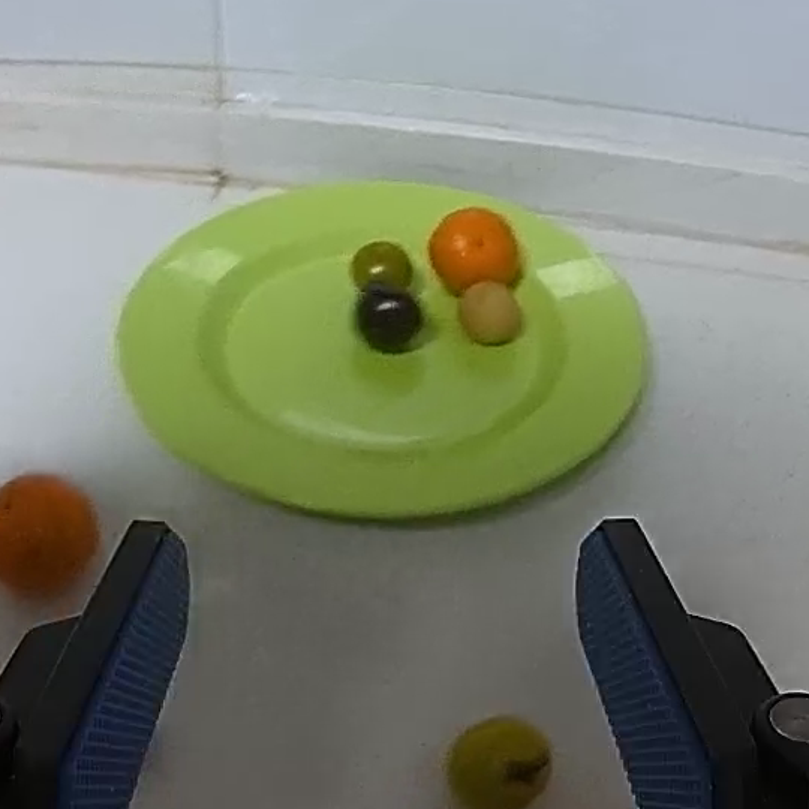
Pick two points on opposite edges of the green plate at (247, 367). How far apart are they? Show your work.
Actual size ≈ 21.2 cm
Edge pixels: (117, 351), (646, 351)
Size in the image = 646 - 117 = 529 px
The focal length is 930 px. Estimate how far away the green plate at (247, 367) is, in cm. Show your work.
Depth = focal length · actual size / size in the image = 930 · 21.2 / 529 = 37.3 cm
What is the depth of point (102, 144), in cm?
51.3
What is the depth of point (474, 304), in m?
0.38
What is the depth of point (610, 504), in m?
0.32
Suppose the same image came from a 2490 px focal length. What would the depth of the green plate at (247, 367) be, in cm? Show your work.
Depth = focal length · actual size / size in the image = 2490 · 21.2 / 529 = 99.8 cm
